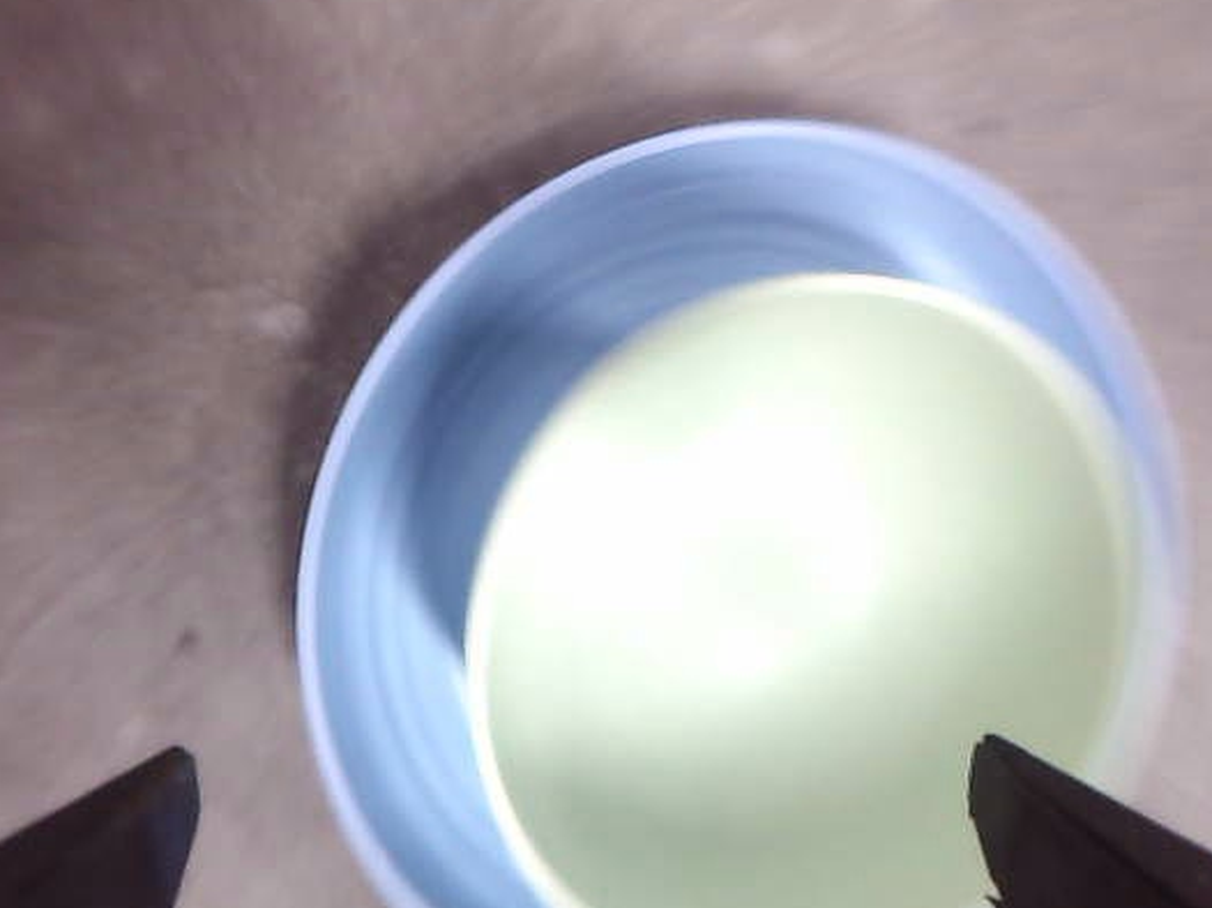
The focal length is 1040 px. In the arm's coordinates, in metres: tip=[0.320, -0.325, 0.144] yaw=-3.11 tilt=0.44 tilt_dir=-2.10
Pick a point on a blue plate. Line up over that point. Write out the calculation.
Blue plate: at (676, 217)
Going straight down, the gripper lands at: (501, 686)
Error right in the picture ≈ 0.044 m
Error up in the picture ≈ 0.097 m
Picture right, in the arm's axes = (cos(yaw), sin(yaw)) = (cos(-3.11), sin(-3.11)) = (-1.000, -0.032)
Picture up, in the arm's axes = (-sin(yaw), cos(yaw)) = (0.032, -1.000)
Move = error right * picture right + error up * picture up = 0.044 * (-1.000, -0.032) + 0.097 * (0.032, -1.000) = (-0.041, -0.098) m
Target = tip + move = (0.320, -0.325) + (-0.041, -0.098) = (0.279, -0.423) m
Distance to move = sqrt((-0.041)^2 + (-0.098)^2) = 0.106 m
Lined up already (within 0.02 m)? 0.106 >= 0.02, so no
